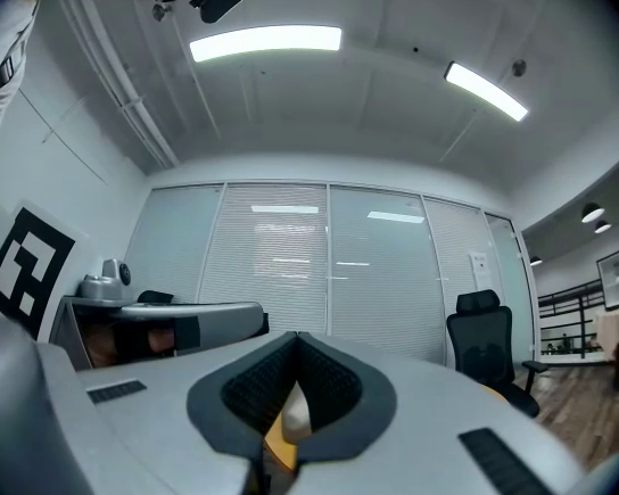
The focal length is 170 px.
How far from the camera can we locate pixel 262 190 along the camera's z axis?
1680 mm

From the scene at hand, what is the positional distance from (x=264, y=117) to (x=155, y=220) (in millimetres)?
2054

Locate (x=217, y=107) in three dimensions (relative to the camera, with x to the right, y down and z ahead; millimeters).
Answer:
(-1306, -2051, 1885)

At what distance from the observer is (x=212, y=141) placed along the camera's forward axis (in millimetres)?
1973

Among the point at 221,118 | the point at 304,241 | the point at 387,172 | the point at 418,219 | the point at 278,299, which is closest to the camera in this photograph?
the point at 278,299

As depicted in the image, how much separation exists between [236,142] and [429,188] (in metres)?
2.541

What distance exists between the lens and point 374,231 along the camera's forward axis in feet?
5.126

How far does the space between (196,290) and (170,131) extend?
8.156 ft

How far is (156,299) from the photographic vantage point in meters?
1.076

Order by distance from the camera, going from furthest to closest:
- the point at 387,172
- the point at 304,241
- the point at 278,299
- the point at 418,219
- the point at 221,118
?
the point at 221,118 → the point at 387,172 → the point at 418,219 → the point at 304,241 → the point at 278,299

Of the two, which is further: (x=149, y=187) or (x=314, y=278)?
(x=149, y=187)

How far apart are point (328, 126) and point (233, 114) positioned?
4.616 feet

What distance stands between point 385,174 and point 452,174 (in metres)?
1.216

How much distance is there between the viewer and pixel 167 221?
4.906 ft

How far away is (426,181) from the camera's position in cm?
187.4

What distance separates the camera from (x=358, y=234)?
60.69 inches

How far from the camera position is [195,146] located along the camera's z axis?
1939 millimetres

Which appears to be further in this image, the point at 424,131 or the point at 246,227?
the point at 424,131

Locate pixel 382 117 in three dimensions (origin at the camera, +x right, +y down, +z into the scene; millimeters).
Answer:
(1083, -1878, 2049)

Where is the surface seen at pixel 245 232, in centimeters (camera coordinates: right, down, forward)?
(-58.4, -13.6, 149.0)

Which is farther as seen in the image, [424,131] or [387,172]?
[424,131]

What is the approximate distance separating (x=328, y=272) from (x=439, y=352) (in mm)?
1243

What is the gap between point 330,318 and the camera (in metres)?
1.263
